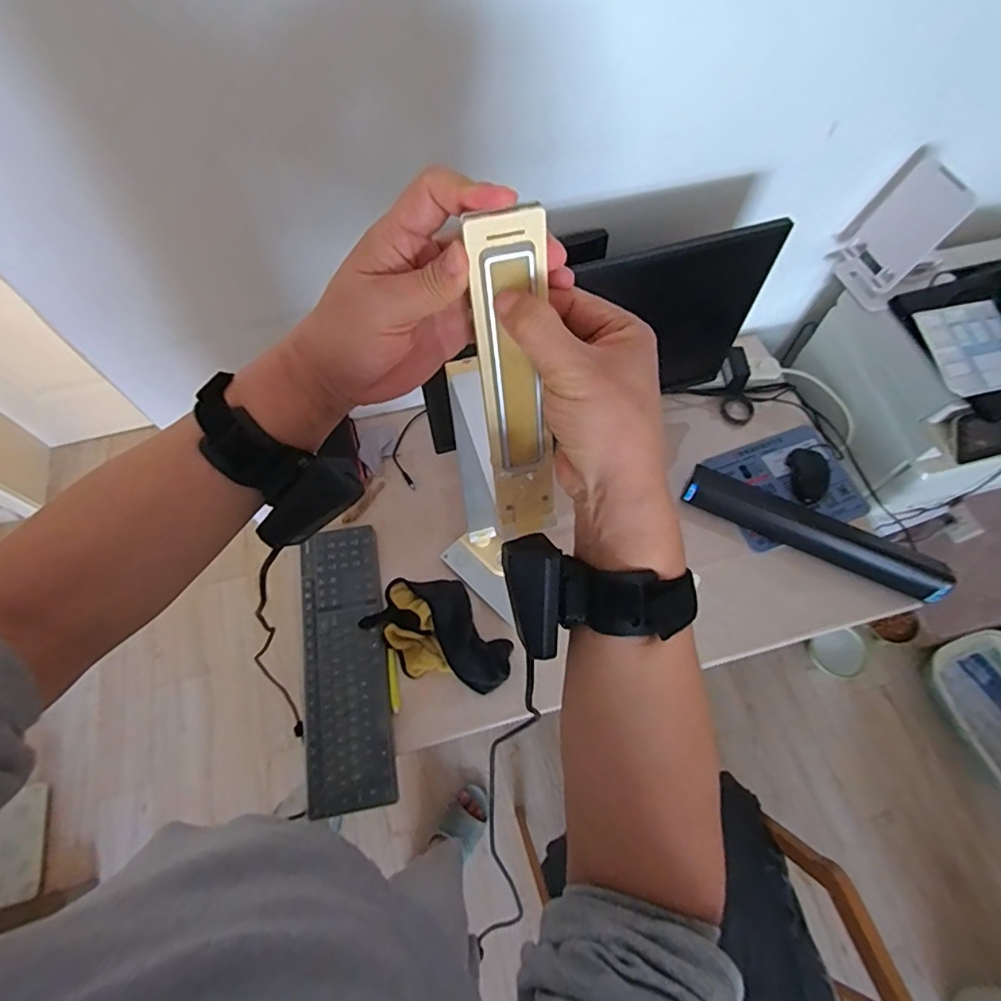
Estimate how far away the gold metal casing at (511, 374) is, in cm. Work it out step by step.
Endpoints: (502, 209), (540, 530)
Real span: about 20.4 cm
Span in the image = sqrt((540 - 502)^2 + (530 - 209)^2) = 323 px
Focal length: about 540 px
Depth = focal length * real span / span in the image = 540 * 20.4 / 323 = 34.1 cm
